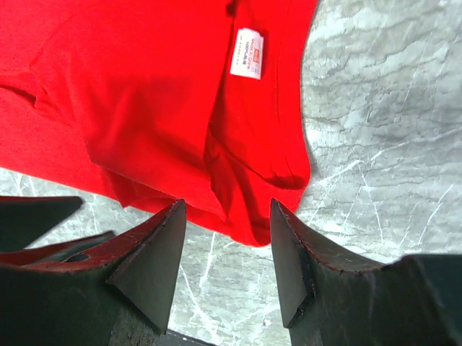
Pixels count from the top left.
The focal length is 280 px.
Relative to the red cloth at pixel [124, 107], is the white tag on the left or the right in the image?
right
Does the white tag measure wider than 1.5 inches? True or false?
false
